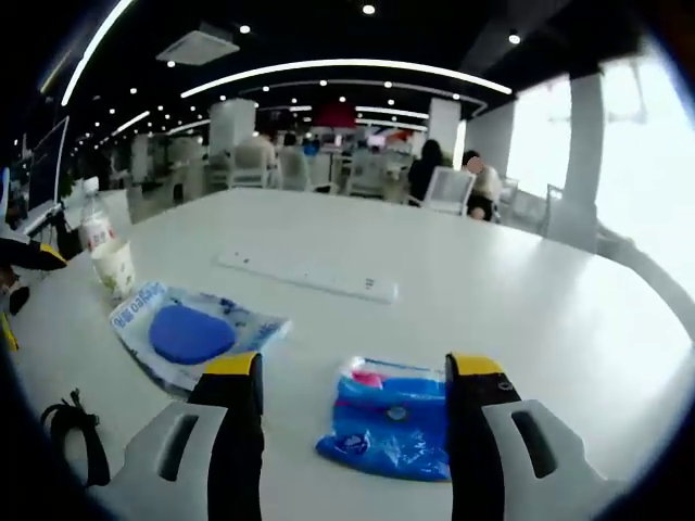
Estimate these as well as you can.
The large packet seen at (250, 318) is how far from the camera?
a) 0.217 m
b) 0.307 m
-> a)
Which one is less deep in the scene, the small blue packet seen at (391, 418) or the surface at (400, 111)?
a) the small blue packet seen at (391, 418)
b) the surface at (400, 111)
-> a)
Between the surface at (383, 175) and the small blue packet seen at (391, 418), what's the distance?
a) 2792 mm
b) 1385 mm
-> a)
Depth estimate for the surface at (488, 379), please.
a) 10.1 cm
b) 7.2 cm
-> b)
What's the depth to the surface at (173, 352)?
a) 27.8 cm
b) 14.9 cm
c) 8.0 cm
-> b)
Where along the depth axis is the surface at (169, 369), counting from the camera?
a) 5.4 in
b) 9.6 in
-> a)
